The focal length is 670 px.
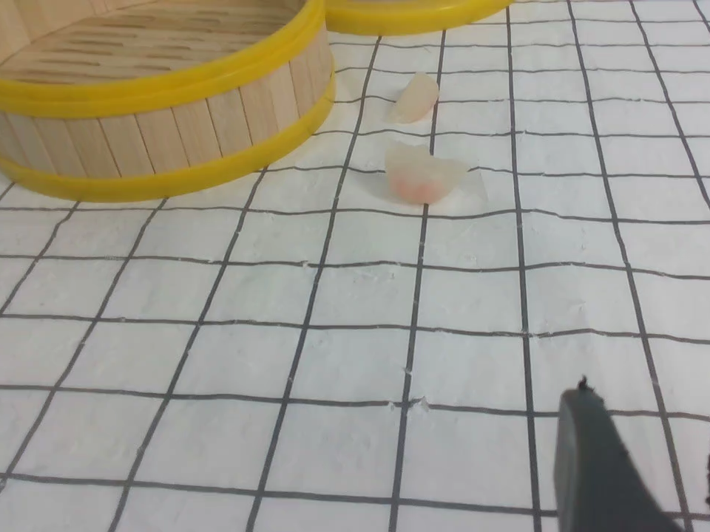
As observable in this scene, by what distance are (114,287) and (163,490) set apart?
0.395 ft

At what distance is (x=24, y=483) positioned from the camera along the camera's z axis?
25.7cm

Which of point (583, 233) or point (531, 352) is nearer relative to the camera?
point (531, 352)

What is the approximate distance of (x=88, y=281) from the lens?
0.338 meters

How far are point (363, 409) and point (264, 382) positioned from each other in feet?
0.147

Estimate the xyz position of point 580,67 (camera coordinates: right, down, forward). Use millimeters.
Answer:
(153, -135, 451)

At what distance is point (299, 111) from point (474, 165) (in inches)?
4.35

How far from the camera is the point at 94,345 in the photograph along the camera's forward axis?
30.6 centimetres

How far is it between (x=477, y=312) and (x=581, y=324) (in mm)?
45

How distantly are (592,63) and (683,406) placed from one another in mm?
283

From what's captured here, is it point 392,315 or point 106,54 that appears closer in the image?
point 392,315

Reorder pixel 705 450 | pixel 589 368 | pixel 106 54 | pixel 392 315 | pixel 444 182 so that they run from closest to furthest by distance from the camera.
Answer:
1. pixel 705 450
2. pixel 589 368
3. pixel 392 315
4. pixel 444 182
5. pixel 106 54

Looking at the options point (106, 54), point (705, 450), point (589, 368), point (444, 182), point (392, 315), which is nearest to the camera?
point (705, 450)

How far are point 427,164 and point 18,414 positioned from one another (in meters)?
0.221

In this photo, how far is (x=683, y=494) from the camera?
22.2 centimetres

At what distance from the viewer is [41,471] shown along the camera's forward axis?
0.854 feet

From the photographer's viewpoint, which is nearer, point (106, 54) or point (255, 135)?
point (255, 135)

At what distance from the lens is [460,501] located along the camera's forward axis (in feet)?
0.756

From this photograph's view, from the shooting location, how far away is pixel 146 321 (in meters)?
0.314

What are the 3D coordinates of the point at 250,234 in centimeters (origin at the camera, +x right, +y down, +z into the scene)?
(-5.4, -1.6, 35.5)

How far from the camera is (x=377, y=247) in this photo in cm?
33.5

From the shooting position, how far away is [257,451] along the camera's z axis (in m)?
0.256

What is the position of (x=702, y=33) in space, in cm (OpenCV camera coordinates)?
(24.7, -16.6, 46.9)
